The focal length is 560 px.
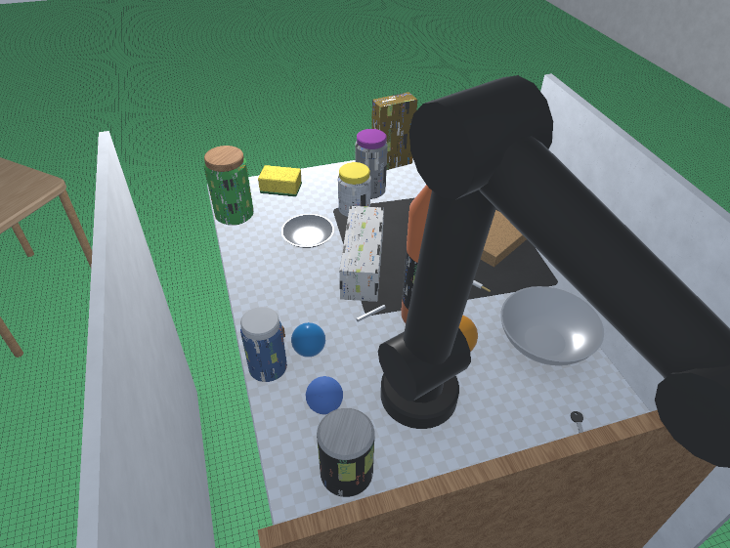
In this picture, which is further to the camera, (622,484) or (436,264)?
(622,484)

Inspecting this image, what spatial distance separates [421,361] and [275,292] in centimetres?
38.5

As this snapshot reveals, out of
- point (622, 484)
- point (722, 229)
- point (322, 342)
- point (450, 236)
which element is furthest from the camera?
point (722, 229)

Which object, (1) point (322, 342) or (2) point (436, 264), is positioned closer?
(2) point (436, 264)

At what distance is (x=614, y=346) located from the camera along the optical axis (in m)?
1.342

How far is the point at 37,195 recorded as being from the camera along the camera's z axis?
178.5 cm

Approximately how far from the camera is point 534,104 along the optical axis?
20.04 inches

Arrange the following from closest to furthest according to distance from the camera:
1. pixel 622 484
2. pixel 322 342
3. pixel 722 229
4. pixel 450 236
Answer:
1. pixel 450 236
2. pixel 622 484
3. pixel 322 342
4. pixel 722 229

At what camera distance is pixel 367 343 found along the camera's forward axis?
3.150 feet

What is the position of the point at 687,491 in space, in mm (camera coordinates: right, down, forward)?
(471, 319, 819)

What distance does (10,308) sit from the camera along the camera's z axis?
80.95 inches

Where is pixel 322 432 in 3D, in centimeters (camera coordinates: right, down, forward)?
(-5.3, 20.1, 71.2)

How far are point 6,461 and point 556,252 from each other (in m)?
1.735

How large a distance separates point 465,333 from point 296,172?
58.1cm

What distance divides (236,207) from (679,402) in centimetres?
88.8

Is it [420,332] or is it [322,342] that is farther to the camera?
[322,342]

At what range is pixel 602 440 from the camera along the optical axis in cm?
59.9

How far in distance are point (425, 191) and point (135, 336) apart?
0.567 metres

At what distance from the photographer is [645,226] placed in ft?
3.822

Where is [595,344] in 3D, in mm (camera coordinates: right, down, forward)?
(375, 114, 913)

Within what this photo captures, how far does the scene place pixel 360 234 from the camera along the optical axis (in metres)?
1.057

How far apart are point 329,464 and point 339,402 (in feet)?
0.447

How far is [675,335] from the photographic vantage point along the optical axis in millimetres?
480
